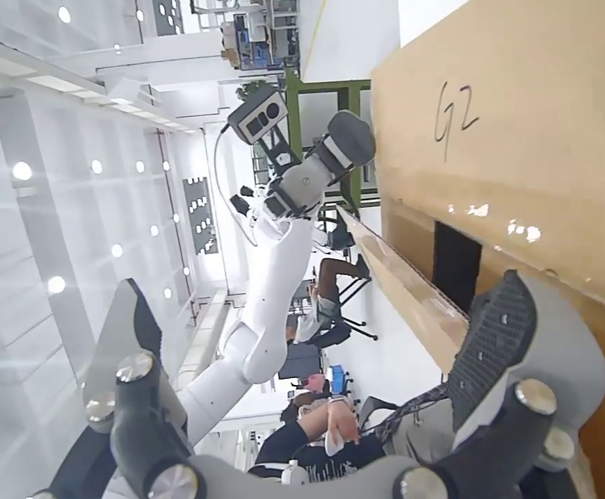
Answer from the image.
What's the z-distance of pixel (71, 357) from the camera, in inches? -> ~184.7in
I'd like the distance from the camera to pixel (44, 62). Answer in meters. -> ~4.127m
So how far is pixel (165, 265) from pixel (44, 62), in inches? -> ~147.5in
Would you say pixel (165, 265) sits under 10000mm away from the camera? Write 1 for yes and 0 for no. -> 1
